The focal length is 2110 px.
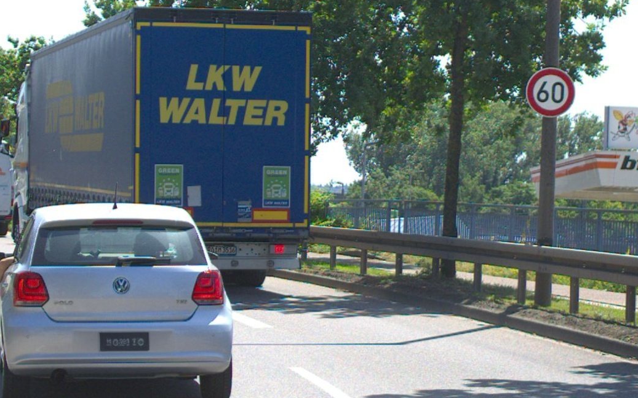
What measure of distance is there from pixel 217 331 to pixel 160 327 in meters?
0.42

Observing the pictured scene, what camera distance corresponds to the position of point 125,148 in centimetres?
3185

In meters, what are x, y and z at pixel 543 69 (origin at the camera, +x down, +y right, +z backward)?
(-1.76, 3.04, -28.74)

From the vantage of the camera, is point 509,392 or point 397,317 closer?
point 509,392

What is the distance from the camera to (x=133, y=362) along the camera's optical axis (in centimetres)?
1432

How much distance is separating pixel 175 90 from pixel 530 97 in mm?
5217

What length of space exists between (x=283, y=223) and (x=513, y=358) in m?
10.7

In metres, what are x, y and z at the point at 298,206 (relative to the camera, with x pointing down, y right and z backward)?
(0.10, -0.30, -29.70)

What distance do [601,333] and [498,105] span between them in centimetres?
1232

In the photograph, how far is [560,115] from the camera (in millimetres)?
25506

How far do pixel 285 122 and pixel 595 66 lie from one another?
5.62 meters

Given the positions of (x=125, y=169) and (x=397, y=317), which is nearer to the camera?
(x=397, y=317)

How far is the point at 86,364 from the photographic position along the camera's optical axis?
14.3 m

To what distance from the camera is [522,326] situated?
77.7 feet

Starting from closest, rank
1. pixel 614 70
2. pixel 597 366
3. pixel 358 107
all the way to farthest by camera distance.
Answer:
pixel 597 366
pixel 614 70
pixel 358 107

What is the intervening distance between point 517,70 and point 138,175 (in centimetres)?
570

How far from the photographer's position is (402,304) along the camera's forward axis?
27.5 meters

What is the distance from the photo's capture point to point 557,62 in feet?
98.0

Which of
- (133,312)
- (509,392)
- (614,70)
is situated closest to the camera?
(133,312)

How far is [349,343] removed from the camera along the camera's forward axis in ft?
69.0

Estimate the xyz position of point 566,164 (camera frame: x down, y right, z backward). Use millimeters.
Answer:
(-900, 6609, -56488)

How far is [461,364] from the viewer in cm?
1864

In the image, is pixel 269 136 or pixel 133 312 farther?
pixel 269 136
